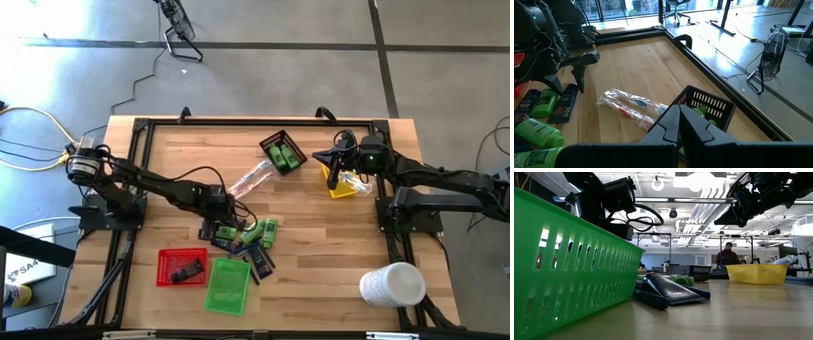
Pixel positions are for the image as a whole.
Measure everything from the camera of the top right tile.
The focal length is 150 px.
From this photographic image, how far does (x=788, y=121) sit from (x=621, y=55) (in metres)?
1.596

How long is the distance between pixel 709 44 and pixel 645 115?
2.498m

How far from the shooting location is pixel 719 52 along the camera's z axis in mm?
2378

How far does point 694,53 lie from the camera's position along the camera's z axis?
0.551 m

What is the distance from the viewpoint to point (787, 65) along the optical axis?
6.990 feet

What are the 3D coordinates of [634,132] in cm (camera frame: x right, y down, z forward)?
(-6.8, 10.1, 31.5)

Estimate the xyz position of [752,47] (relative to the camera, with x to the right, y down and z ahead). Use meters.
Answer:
(1.439, -0.599, 2.516)

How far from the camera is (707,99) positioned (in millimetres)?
339

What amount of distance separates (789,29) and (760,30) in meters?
0.487

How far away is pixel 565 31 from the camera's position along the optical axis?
57.7 centimetres

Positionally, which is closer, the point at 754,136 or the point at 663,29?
the point at 754,136

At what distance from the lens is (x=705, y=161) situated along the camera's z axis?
0.057 m

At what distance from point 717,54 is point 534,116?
2334mm

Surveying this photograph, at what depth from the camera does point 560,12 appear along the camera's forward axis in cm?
49.8

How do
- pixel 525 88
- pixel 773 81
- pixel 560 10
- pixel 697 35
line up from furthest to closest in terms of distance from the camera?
pixel 697 35
pixel 773 81
pixel 560 10
pixel 525 88

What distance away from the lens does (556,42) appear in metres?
0.321

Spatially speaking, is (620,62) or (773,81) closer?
(620,62)
